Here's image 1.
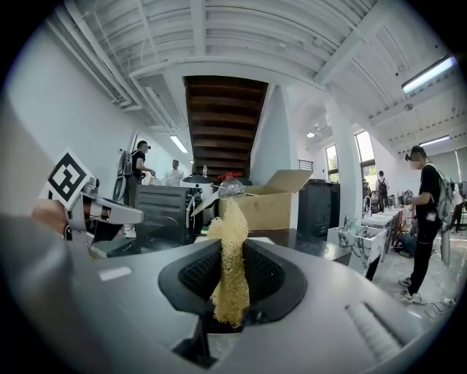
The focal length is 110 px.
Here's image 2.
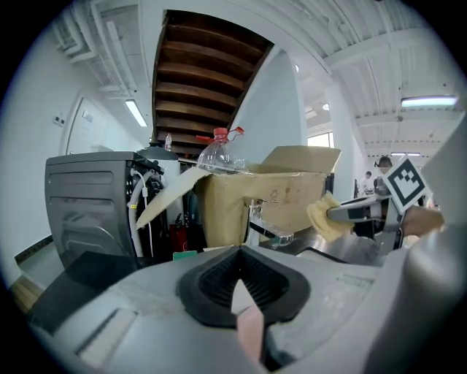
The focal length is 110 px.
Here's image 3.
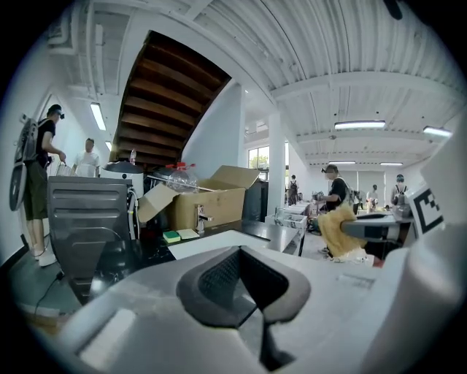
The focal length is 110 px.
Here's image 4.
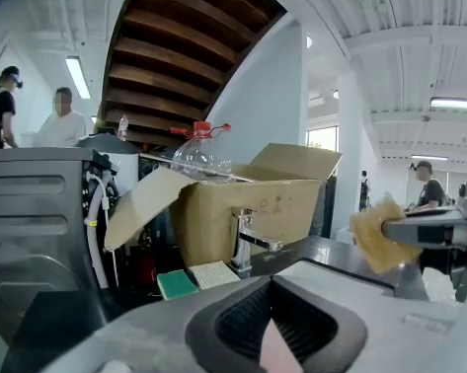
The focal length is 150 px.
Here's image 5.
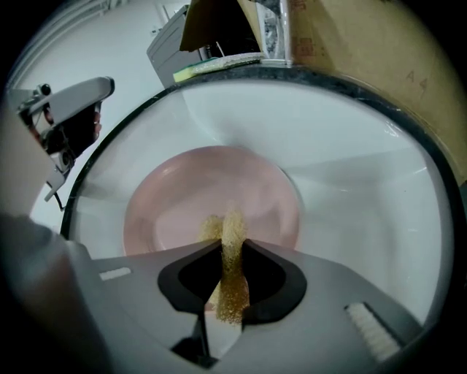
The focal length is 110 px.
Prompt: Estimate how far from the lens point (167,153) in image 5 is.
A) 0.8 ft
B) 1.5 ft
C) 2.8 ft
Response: A) 0.8 ft

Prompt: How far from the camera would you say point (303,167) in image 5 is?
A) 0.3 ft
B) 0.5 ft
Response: B) 0.5 ft

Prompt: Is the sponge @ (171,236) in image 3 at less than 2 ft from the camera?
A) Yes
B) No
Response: A) Yes

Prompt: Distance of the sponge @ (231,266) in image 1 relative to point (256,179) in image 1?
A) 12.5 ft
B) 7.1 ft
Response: B) 7.1 ft

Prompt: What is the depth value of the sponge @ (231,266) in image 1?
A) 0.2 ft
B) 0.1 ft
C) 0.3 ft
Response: C) 0.3 ft

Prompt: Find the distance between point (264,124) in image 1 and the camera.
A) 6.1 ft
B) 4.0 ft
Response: A) 6.1 ft

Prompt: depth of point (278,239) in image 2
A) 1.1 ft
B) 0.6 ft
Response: B) 0.6 ft

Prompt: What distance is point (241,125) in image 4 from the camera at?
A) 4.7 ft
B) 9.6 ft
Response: A) 4.7 ft

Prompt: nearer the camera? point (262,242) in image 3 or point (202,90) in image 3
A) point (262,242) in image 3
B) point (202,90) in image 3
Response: A) point (262,242) in image 3

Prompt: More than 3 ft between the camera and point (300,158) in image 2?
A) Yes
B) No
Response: B) No

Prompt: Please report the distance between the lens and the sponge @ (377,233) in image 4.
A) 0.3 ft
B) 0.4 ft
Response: B) 0.4 ft

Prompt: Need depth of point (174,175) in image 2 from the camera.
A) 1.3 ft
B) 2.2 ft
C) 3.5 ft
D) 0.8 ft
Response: C) 3.5 ft

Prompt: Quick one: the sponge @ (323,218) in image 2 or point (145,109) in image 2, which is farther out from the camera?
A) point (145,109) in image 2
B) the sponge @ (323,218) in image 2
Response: A) point (145,109) in image 2

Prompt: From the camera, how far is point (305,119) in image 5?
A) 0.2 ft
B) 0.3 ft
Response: B) 0.3 ft

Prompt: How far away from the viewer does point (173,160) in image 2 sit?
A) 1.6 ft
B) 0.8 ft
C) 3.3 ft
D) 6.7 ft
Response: C) 3.3 ft

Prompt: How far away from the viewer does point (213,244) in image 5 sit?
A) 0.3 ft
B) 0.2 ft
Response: A) 0.3 ft

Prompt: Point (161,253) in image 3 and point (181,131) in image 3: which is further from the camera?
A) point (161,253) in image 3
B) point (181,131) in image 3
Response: B) point (181,131) in image 3

